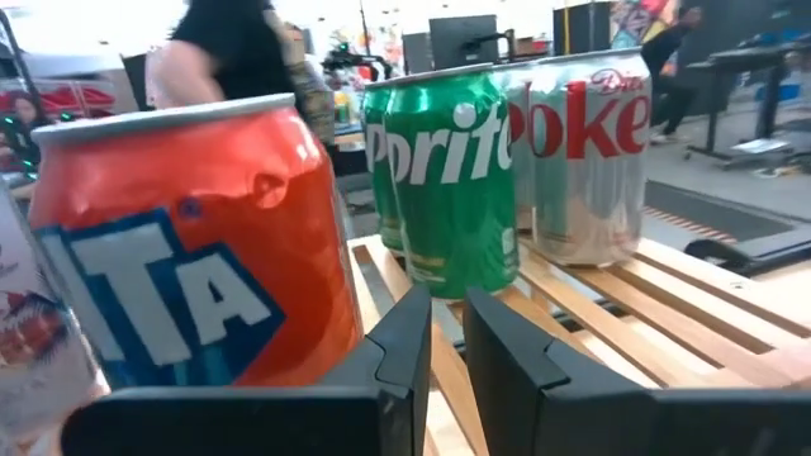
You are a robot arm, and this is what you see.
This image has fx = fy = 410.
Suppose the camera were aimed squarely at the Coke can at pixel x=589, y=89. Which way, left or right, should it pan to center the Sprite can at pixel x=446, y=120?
left

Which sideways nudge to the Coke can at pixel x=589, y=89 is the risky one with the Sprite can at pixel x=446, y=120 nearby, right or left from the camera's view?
left

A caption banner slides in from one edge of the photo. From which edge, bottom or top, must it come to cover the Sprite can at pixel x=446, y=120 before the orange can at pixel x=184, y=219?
top

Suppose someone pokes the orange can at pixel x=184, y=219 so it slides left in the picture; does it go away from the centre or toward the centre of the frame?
away from the centre

